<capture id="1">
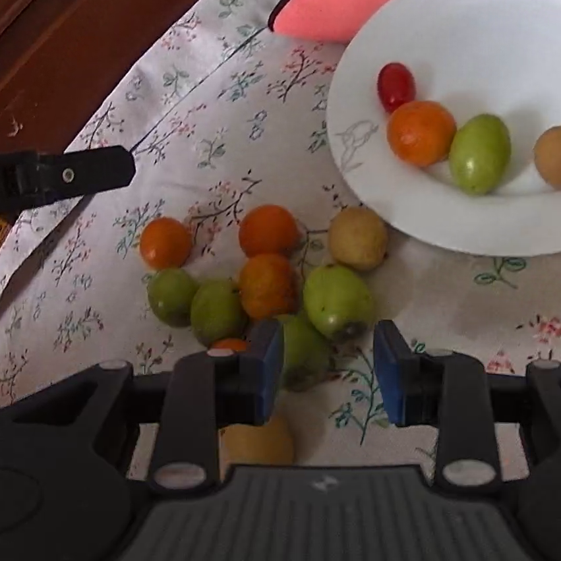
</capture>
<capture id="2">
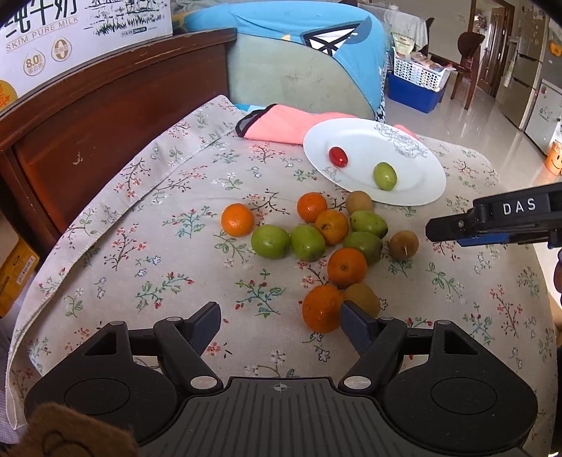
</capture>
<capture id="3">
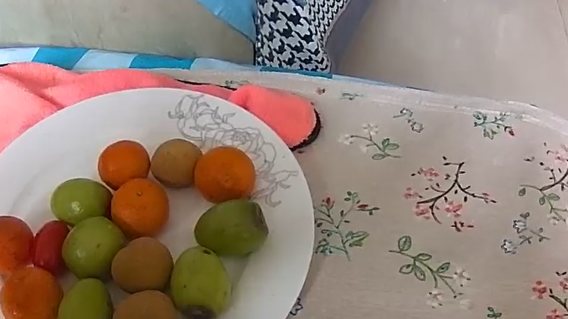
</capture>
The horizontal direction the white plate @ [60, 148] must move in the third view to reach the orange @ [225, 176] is right.
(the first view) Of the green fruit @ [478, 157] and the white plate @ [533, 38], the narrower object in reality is the green fruit.
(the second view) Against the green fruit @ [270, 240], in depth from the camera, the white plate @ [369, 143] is farther.
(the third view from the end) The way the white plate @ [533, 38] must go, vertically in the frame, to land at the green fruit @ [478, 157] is down.
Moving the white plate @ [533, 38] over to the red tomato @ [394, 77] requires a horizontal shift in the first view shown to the left.
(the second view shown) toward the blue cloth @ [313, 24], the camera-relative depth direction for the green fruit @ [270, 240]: farther
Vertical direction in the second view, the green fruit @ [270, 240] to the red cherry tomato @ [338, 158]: up.
